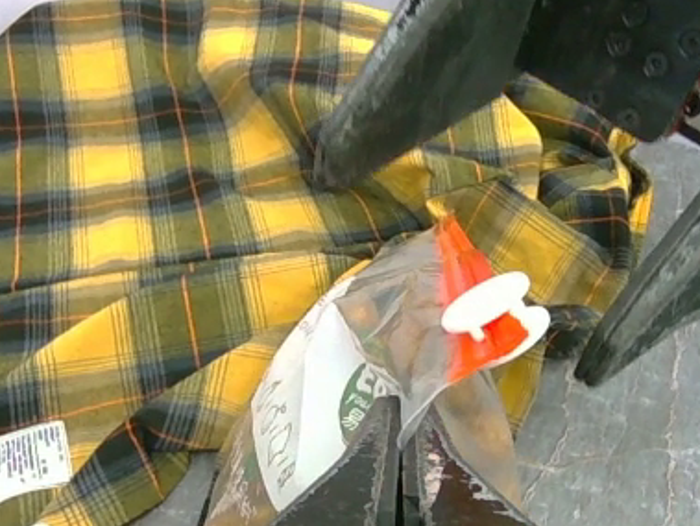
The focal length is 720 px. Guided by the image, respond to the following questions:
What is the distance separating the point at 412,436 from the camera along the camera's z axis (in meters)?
0.119

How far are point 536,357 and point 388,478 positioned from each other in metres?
0.348

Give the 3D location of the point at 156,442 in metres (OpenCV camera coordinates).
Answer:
(-0.106, 0.099, 0.401)

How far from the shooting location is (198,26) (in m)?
0.694

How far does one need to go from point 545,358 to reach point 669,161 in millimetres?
291

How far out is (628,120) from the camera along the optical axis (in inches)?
6.87

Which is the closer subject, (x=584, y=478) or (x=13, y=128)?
(x=584, y=478)

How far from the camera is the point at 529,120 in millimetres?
626

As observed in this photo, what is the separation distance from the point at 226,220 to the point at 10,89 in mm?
233

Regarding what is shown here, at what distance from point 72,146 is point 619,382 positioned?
0.481 m

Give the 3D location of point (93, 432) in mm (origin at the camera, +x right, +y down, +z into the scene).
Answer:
(-150, 100, 430)

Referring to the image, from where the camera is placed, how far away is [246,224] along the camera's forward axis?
22.41 inches

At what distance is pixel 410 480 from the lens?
0.099m

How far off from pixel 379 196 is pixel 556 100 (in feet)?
0.597

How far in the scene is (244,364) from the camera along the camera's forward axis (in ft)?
1.465

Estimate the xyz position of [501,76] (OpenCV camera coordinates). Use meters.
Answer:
(0.036, -0.044, 0.173)

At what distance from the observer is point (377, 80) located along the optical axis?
0.447 feet

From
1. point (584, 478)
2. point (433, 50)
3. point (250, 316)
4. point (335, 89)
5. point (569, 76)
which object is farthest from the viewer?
point (335, 89)

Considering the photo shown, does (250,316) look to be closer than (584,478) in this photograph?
No

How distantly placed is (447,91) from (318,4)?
0.593 metres

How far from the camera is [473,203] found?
0.506 meters

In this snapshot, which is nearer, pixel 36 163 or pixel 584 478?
pixel 584 478

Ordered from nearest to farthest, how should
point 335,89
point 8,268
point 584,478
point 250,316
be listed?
point 584,478
point 250,316
point 8,268
point 335,89
